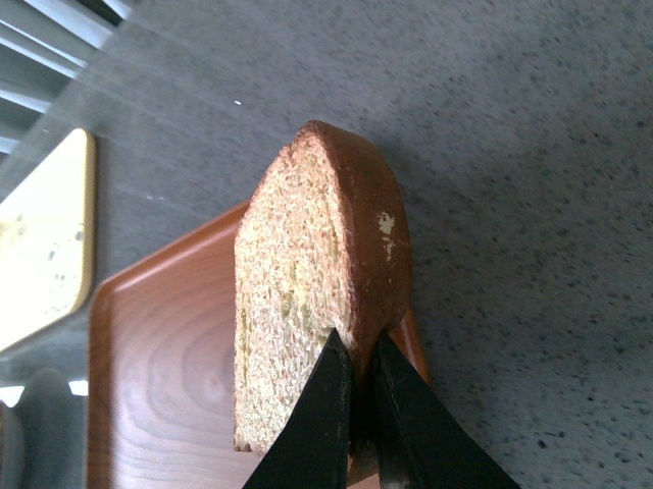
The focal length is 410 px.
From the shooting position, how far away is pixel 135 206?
1.259 ft

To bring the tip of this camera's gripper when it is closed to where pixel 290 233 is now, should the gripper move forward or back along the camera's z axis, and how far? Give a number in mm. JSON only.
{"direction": "forward", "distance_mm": 26}

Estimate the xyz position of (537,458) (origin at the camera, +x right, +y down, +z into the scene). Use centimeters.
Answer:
(8.5, 8.4, 16.2)

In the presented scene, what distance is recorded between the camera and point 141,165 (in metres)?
0.39

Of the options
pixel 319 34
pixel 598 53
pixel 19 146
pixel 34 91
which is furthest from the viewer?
pixel 19 146

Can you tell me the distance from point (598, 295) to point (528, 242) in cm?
3.4

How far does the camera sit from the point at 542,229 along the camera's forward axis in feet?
0.58

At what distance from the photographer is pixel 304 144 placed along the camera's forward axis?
0.382 feet

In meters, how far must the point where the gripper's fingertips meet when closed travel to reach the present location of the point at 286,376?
0.04

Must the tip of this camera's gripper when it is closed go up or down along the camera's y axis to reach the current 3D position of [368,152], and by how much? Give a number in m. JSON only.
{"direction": "up", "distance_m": 0.049}

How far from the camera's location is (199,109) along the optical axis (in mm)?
353

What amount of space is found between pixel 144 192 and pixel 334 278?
337 millimetres

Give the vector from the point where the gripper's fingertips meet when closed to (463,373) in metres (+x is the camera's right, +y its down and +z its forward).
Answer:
(0.055, 0.034, 0.084)

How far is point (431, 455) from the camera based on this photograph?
62mm

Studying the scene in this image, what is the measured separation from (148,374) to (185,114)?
0.23m

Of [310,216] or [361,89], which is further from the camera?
[361,89]

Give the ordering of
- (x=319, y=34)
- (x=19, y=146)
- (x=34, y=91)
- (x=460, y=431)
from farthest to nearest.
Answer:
(x=19, y=146) → (x=34, y=91) → (x=319, y=34) → (x=460, y=431)

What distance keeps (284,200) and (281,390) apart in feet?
0.20

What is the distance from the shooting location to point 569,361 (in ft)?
0.53

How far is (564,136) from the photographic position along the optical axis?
17.9cm

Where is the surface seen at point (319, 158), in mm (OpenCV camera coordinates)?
(-2, -24, 107)

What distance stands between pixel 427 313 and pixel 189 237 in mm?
190

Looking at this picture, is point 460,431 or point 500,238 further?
point 500,238

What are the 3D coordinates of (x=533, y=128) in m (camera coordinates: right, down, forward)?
(0.096, -0.056, 0.188)

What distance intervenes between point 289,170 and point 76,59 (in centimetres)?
56.5

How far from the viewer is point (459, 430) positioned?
6.8 cm
